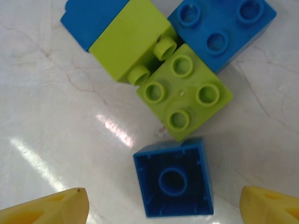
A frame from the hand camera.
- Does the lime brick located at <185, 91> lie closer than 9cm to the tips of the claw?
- Yes.
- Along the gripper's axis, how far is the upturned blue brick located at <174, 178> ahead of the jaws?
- Approx. 0.4in.
